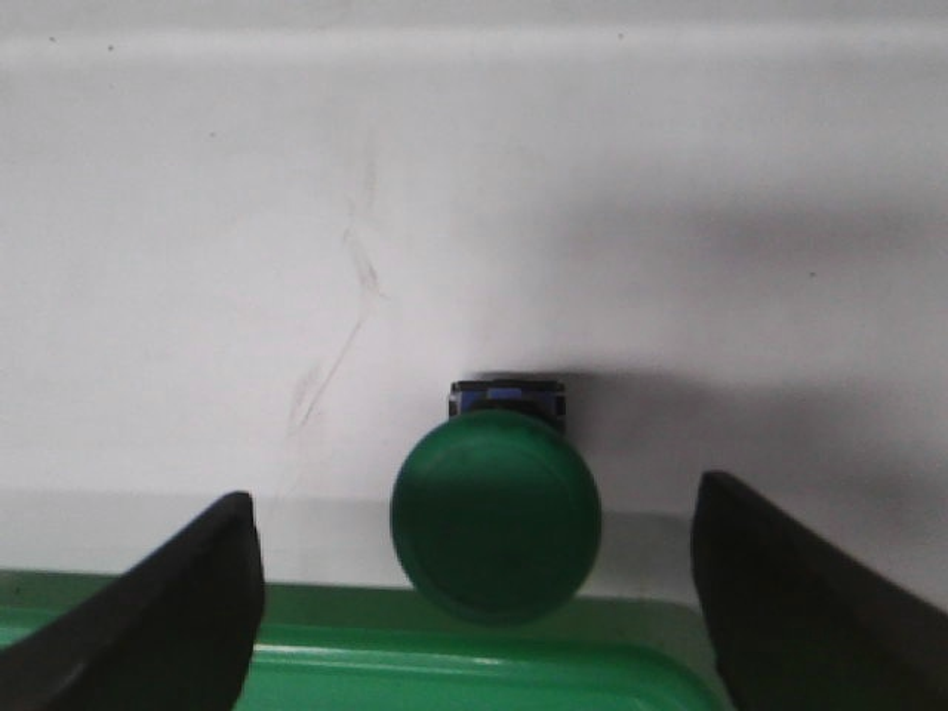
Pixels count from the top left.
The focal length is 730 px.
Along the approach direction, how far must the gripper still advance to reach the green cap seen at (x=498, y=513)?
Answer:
0.015 m.
